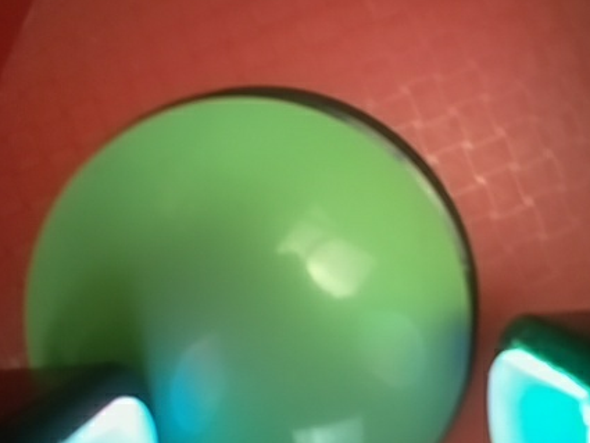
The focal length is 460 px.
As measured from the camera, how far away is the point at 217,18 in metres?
0.100

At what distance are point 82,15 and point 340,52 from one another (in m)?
0.058

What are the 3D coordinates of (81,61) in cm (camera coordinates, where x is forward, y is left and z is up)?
(10.1, 4.7, 3.5)

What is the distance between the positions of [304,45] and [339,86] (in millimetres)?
12

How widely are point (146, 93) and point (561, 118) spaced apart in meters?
0.092

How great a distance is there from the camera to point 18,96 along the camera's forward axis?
0.101 metres

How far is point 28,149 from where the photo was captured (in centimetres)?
10.1

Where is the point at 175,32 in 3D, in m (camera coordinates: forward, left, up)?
(0.100, 0.026, 0.041)

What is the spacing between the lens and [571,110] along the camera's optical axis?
0.097 metres

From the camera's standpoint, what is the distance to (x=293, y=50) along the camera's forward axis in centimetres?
9.9

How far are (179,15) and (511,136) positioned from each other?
78 mm

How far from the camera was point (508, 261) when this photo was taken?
9.6 cm

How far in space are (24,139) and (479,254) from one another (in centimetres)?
10.2

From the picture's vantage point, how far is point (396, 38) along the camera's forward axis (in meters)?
0.099

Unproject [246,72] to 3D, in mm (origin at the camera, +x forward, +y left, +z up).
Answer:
(100, 11, 32)

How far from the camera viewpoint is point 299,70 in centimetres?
9.9

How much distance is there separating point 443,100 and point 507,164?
0.020 metres

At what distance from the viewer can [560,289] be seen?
96mm
